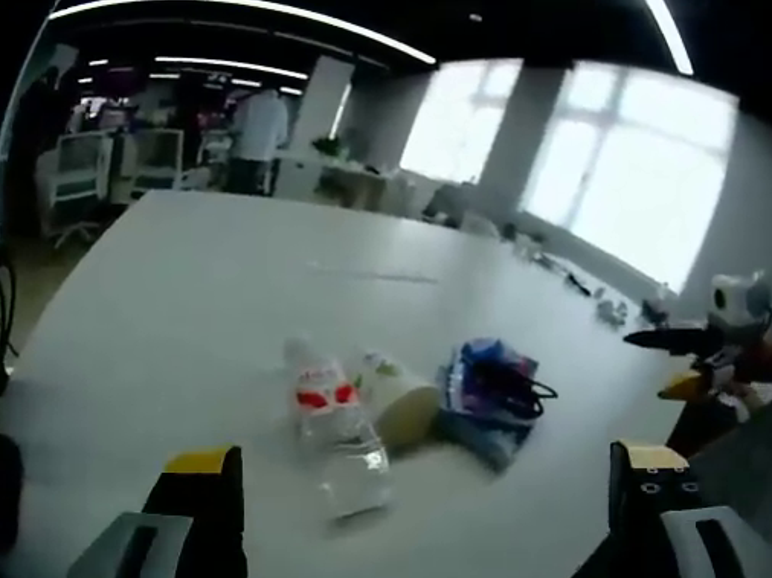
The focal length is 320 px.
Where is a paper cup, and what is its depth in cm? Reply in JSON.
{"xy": [400, 401], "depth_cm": 25.3}
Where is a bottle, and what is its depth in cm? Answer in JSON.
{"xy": [342, 447], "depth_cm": 21.5}
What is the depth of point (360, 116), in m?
5.26
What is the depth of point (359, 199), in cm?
364.8
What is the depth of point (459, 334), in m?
0.52
